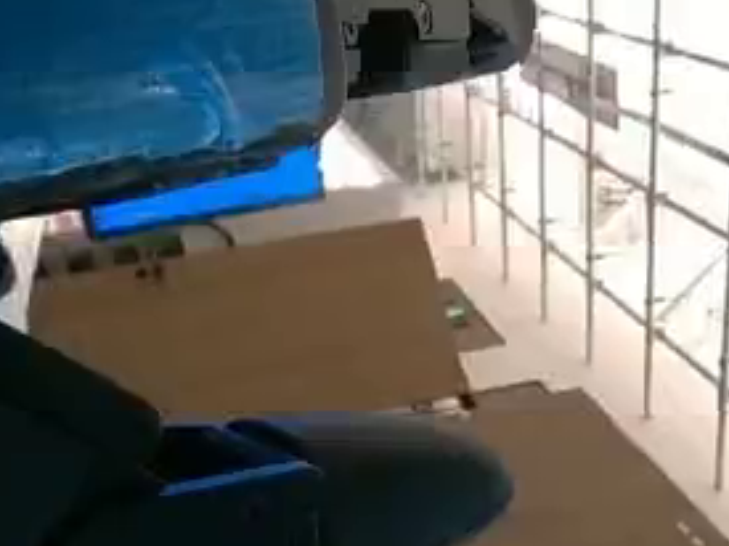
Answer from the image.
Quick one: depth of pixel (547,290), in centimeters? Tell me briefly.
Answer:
The distance between the lens and pixel (547,290) is 468.9 cm.
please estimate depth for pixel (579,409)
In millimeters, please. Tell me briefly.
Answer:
The z-distance from the camera to pixel (579,409) is 3491 mm.
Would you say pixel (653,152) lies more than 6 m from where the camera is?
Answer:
No.
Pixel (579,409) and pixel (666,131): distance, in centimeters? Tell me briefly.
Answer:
The straight-line distance between pixel (579,409) and pixel (666,131) is 102.2 cm.
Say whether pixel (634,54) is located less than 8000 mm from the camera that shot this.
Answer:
Yes.
